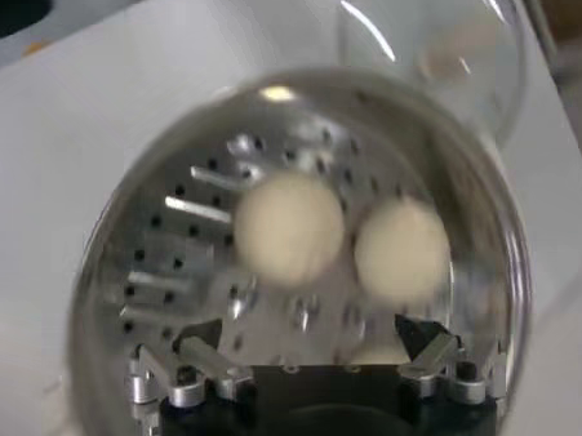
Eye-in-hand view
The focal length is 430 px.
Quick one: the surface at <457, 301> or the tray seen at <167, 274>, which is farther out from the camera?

surface at <457, 301>

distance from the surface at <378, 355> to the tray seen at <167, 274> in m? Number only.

0.176

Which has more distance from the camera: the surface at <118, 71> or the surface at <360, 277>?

surface at <118, 71>

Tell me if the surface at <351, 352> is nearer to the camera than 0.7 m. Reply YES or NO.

YES.

